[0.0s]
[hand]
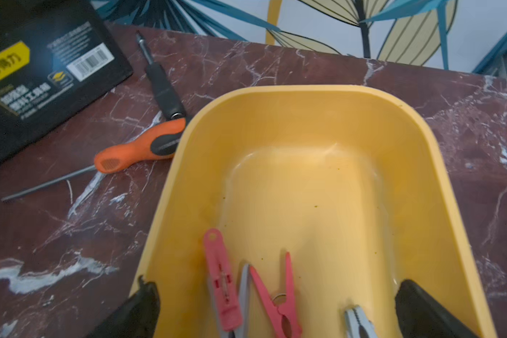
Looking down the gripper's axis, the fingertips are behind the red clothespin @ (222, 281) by 4.7 centimeters.
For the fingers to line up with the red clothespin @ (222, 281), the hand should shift 3.8 centimeters left.
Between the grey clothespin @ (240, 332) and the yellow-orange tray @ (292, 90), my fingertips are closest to the grey clothespin.
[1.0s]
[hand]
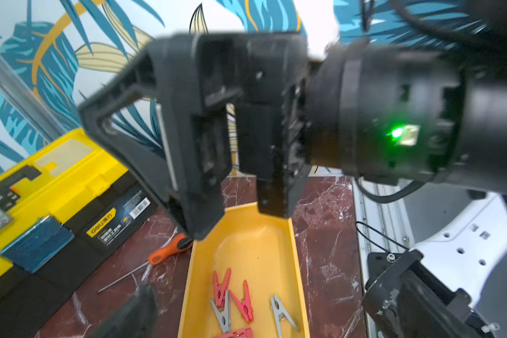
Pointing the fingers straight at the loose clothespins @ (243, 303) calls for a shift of 5.3 centimeters left and 26.9 centimeters down.
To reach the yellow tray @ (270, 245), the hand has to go left.
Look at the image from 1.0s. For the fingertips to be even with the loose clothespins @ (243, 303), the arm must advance 17.0 centimeters.
